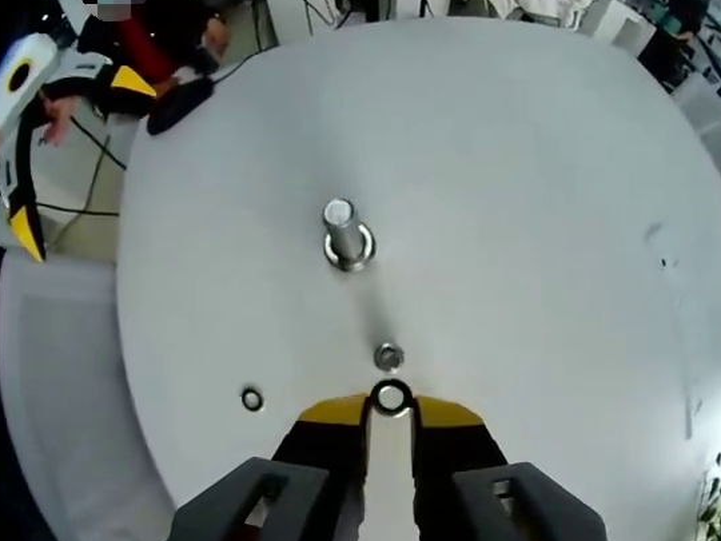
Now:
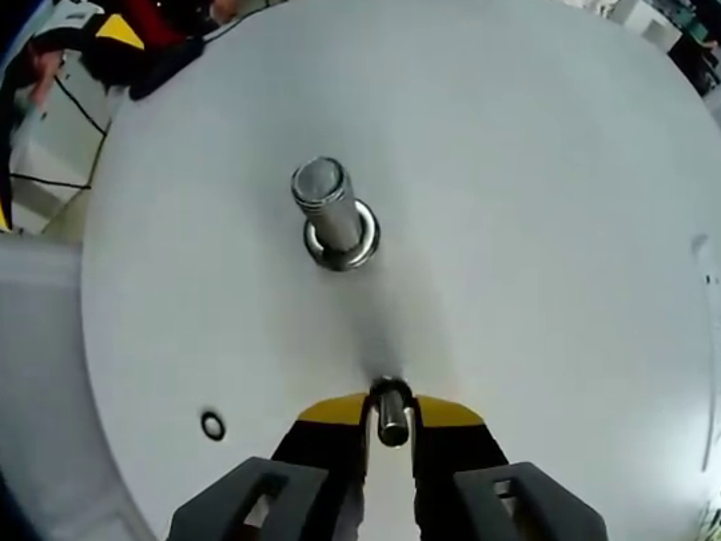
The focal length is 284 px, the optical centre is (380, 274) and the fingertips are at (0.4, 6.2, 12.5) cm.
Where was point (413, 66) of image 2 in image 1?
[395, 101]
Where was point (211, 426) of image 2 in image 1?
[250, 400]
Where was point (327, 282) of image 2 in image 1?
[339, 284]
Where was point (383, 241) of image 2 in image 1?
[380, 249]
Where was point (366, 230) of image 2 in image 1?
[366, 240]
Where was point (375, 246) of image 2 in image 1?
[373, 253]
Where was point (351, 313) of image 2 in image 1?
[359, 306]
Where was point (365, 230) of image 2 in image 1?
[365, 240]
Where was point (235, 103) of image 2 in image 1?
[249, 140]
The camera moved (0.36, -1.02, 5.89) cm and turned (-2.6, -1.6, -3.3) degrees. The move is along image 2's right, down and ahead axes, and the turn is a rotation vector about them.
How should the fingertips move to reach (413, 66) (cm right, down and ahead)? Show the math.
In image 1: (395, 101)
Lens distortion: too large to triangulate
Depth by eye ≈ 18.0 cm
Right of the camera ≈ 2.6 cm
Down from the camera ≈ -16.6 cm
From the fingertips = (right, down, depth) - fingertips = (2.6, -16.6, 18.0) - (0.4, 6.2, 12.5) = (2.2, -22.8, 5.5) cm
Between the fingers? no
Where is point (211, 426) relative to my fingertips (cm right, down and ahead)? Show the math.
In image 1: (250, 400)
Lens distortion: too large to triangulate
Depth by eye ≈ 13.0 cm
Right of the camera ≈ -10.1 cm
Down from the camera ≈ 9.1 cm
From the fingertips = (right, down, depth) - fingertips = (-10.1, 9.1, 13.0) - (0.4, 6.2, 12.5) = (-10.5, 2.9, 0.5) cm
Between the fingers? no
